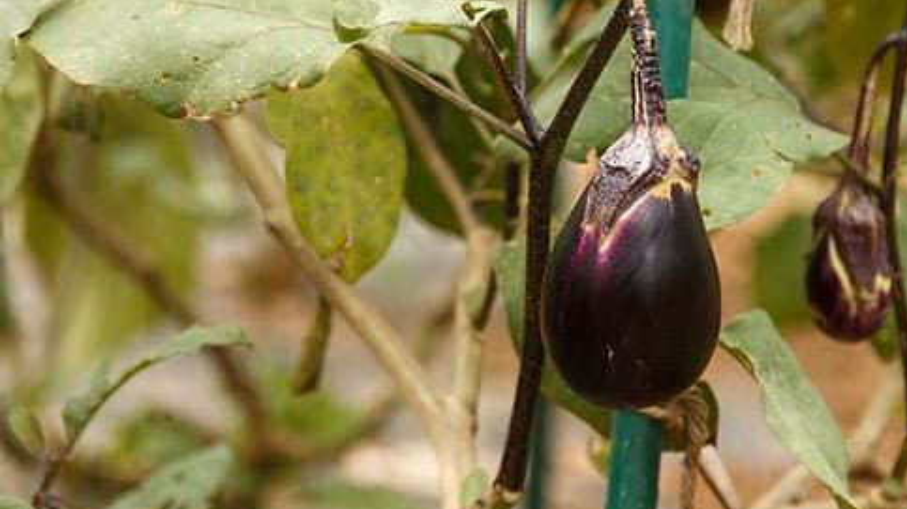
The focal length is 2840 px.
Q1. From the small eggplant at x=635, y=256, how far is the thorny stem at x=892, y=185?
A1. about 291 mm

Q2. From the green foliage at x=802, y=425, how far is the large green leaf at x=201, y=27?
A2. about 268 mm

